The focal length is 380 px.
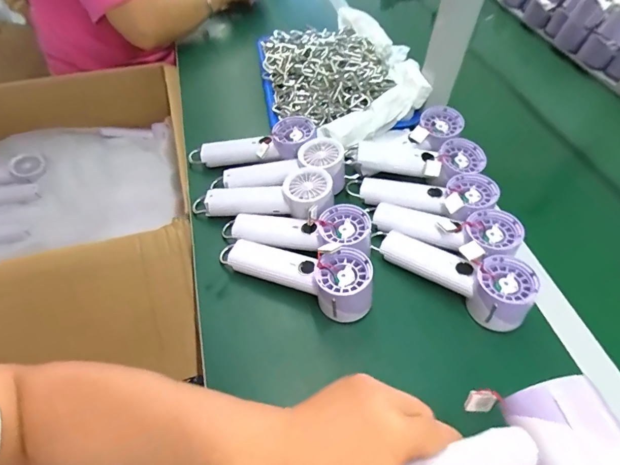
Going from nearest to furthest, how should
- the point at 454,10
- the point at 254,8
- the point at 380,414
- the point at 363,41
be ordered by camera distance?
1. the point at 380,414
2. the point at 454,10
3. the point at 363,41
4. the point at 254,8

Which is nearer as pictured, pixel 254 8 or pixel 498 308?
pixel 498 308

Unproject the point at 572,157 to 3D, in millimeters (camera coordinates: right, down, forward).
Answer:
(664, -191, 985)

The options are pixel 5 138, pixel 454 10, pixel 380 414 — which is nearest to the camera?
pixel 380 414

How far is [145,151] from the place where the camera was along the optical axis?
0.839 m

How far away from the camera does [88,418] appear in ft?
1.029

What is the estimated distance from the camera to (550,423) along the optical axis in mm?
249

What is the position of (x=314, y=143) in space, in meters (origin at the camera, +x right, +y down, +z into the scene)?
(0.006, -0.126, 0.546)

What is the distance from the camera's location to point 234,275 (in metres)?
0.487

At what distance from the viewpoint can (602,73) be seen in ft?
2.715

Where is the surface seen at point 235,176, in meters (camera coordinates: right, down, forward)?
(-0.108, -0.081, 0.554)

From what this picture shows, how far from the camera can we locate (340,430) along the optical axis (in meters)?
0.247

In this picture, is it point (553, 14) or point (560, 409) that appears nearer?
point (560, 409)

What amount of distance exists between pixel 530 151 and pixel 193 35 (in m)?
0.925

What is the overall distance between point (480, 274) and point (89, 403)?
0.400 metres

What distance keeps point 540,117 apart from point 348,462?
3.611 feet

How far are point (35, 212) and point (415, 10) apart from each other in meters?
1.116

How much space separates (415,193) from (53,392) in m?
0.465

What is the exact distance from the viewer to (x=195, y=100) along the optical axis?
44.38 inches

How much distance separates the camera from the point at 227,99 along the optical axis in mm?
1170

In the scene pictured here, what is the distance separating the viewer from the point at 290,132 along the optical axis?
58.2 cm

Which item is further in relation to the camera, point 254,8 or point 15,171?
point 254,8

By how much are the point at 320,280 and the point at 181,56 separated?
0.781m
